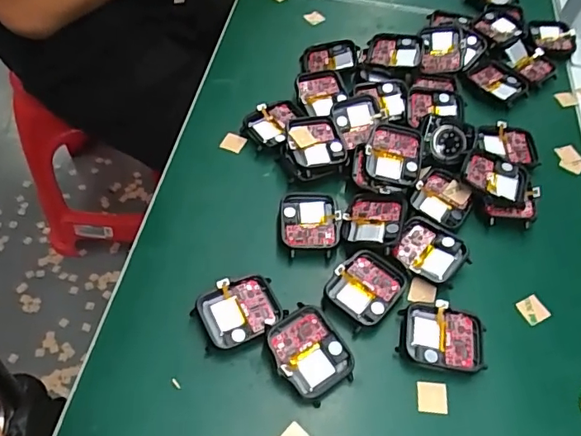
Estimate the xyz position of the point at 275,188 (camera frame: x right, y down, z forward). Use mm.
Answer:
(-10, -20, 351)

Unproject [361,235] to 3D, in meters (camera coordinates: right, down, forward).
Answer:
(0.045, 0.011, 0.326)

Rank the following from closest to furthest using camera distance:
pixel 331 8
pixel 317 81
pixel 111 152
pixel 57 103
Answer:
pixel 317 81, pixel 331 8, pixel 57 103, pixel 111 152

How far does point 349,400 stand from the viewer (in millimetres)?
274

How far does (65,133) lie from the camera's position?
34.13 inches

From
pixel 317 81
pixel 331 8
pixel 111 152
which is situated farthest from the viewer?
pixel 111 152

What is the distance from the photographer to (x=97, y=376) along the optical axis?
10.88 inches

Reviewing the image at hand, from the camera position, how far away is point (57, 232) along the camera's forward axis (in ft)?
3.464

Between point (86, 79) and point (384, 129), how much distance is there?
500 millimetres

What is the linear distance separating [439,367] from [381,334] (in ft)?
0.114

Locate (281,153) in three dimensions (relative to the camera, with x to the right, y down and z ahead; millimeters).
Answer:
(-7, -45, 362)

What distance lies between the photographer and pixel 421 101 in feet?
1.251

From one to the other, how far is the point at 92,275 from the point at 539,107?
3.112 ft

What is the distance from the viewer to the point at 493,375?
0.283m

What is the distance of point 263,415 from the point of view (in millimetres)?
267

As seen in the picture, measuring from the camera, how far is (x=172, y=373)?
277 mm

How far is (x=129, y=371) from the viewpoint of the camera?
27.8 centimetres

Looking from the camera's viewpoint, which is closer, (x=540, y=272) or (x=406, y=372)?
(x=406, y=372)

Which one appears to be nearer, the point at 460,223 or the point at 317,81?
the point at 460,223

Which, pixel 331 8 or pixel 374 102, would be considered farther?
pixel 331 8

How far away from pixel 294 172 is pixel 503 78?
20.1 cm

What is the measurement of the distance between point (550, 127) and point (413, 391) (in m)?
0.246

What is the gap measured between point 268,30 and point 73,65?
1.145ft
